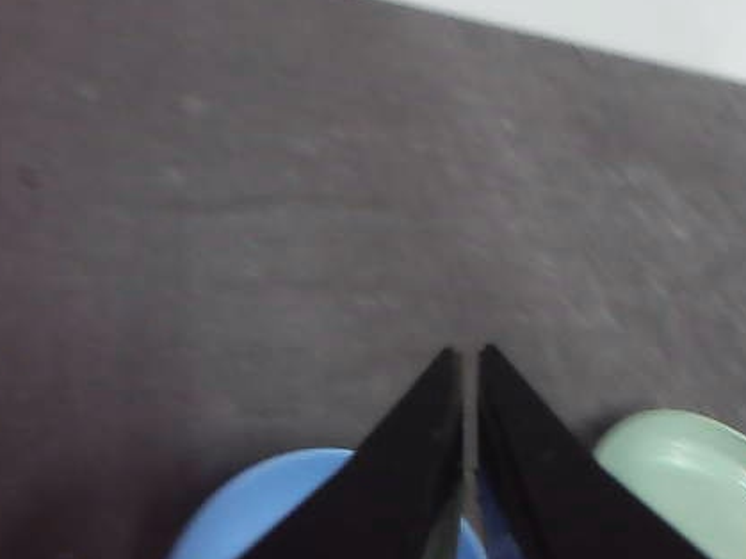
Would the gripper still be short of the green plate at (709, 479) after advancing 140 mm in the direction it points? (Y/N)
Y
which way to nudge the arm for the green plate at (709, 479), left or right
right
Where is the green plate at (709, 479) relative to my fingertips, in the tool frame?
145 mm to the right, 277 mm down, 296 mm forward
